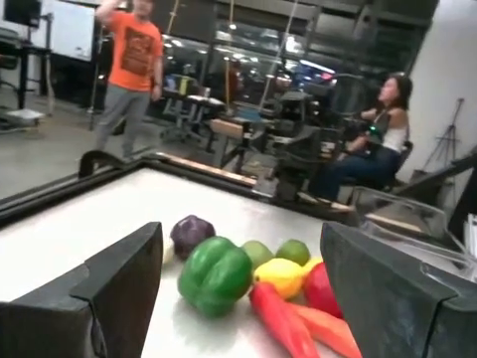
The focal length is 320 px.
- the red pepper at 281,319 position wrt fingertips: 5.9 centimetres to the right, 18.8 centimetres down, 16.3 centimetres forward
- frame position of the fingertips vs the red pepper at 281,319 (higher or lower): higher
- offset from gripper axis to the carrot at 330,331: 11.5 centimetres to the right, 21.1 centimetres down
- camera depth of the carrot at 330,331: 34.1 centimetres
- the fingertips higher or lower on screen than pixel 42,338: higher
